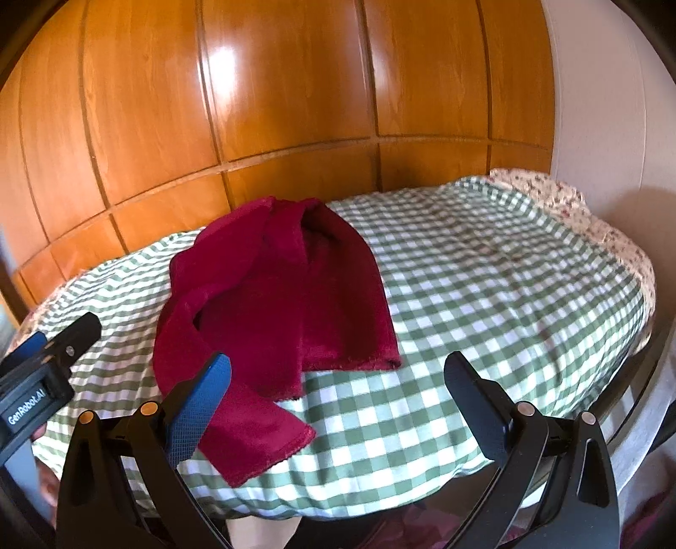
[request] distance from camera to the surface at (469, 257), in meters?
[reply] Roughly 0.415 meters from the viewpoint.
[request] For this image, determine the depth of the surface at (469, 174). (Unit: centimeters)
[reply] Roughly 76.6 centimeters from the viewpoint.
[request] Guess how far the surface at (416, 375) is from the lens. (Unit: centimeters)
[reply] It's 24.6 centimeters away.
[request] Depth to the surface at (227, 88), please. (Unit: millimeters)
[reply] Looks like 478 millimeters.
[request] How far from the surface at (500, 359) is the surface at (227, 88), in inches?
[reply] Looks like 30.4 inches.
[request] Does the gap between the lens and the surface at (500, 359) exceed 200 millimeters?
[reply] yes
